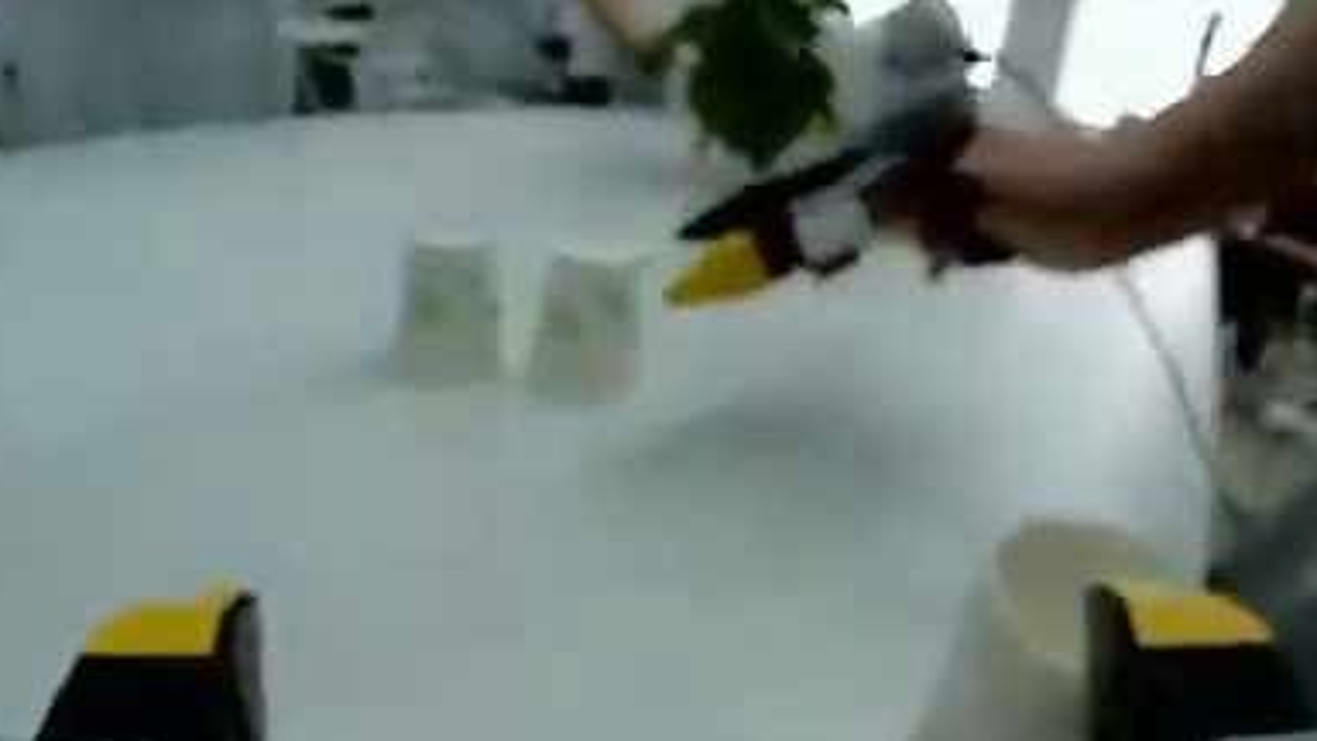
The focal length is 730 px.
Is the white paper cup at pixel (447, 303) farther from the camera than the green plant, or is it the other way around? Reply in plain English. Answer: The green plant is the more distant one.
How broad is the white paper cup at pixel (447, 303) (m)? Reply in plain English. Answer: Approximately 0.057 m.
